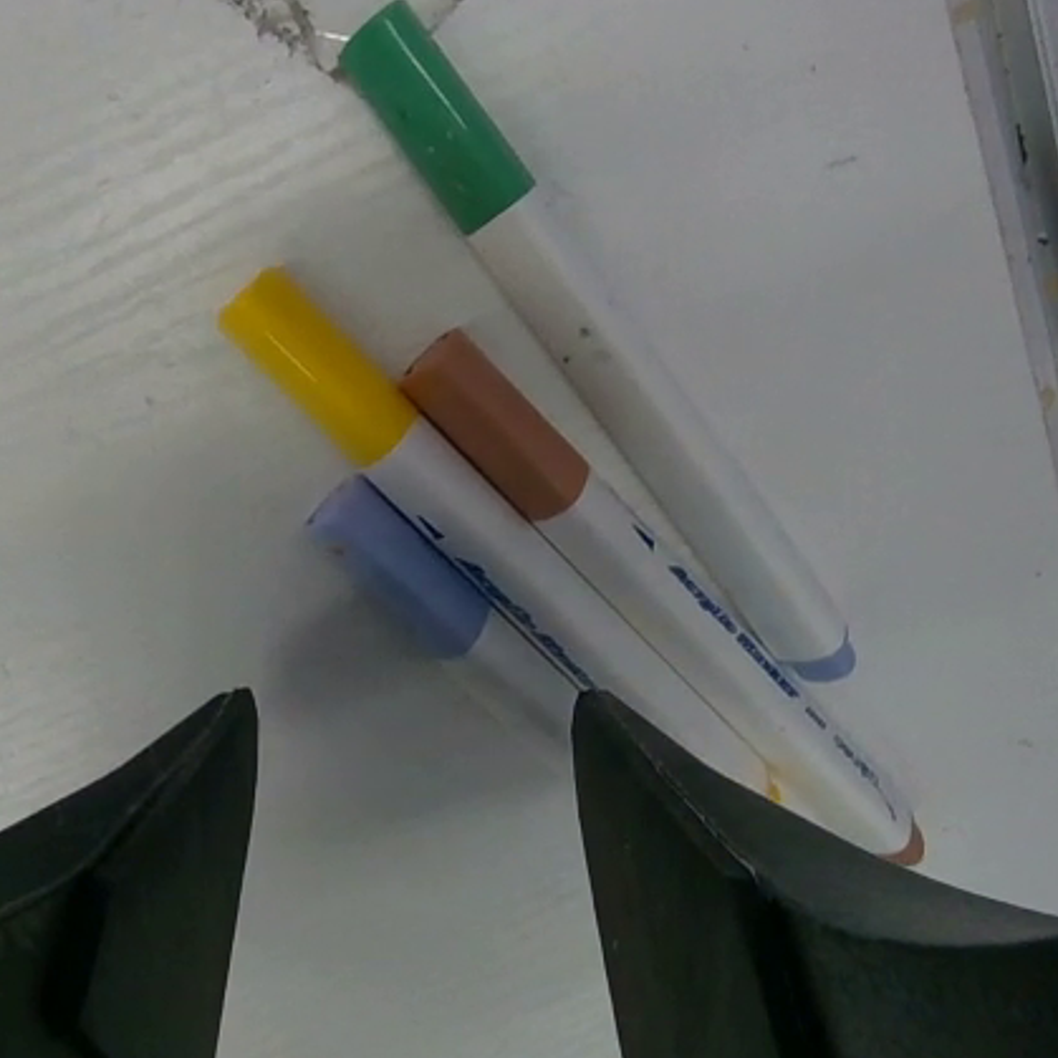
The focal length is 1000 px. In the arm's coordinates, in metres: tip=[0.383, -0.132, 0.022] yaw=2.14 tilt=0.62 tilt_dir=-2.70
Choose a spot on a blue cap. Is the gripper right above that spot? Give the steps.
Blue cap: at (392, 561)
Going straight down, the gripper lands at: (406, 641)
Offset right in the picture ≈ -0.002 m
Offset up in the picture ≈ 0.015 m
Picture right, in the arm's axes = (cos(yaw), sin(yaw)) = (cos(2.14), sin(2.14)) = (-0.539, 0.842)
Picture up, in the arm's axes = (-sin(yaw), cos(yaw)) = (-0.842, -0.539)
Move = offset right * picture right + offset up * picture up = -0.002 * (-0.539, 0.842) + 0.015 * (-0.842, -0.539) = (-0.012, -0.010) m
New position = tip + move = (0.383, -0.132) + (-0.012, -0.010) = (0.371, -0.142) m
Distance to move = sqrt((-0.012)^2 + (-0.010)^2) = 0.016 m
Lined up (within 0.02 m)? 0.016 < 0.02, so yes
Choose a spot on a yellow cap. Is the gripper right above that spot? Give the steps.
Yellow cap: at (326, 372)
Going straight down, the gripper lands at: (406, 641)
Offset right in the picture ≈ -0.012 m
Offset up in the picture ≈ 0.044 m
Picture right, in the arm's axes = (cos(yaw), sin(yaw)) = (cos(2.14), sin(2.14)) = (-0.539, 0.842)
Picture up, in the arm's axes = (-sin(yaw), cos(yaw)) = (-0.842, -0.539)
Move = offset right * picture right + offset up * picture up = -0.012 * (-0.539, 0.842) + 0.044 * (-0.842, -0.539) = (-0.031, -0.034) m
New position = tip + move = (0.383, -0.132) + (-0.031, -0.034) = (0.352, -0.166) m
Distance to move = sqrt((-0.031)^2 + (-0.034)^2) = 0.046 m
Lined up (within 0.02 m)? 0.046 >= 0.02, so no
